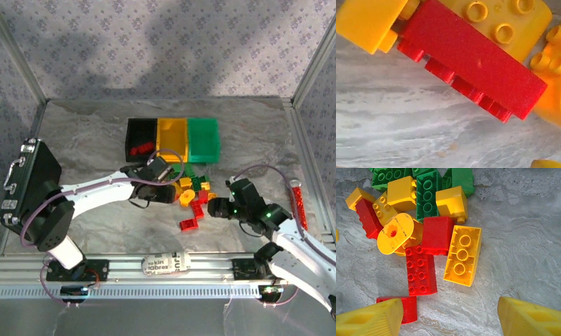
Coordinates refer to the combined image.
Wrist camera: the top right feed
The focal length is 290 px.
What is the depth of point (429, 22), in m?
0.111
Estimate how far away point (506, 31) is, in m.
0.128
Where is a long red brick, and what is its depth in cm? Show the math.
Position in the image: (471, 58)
Edge pixels: (409, 19), (532, 108)
Span in the image = √((532 - 409)² + (108 - 19)²) = 152 px
Physical span ≈ 6.4 cm
Depth = focal length × physical span / span in the image = 290 × 6.4 / 152 = 12.2 cm
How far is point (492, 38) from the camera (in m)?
0.127
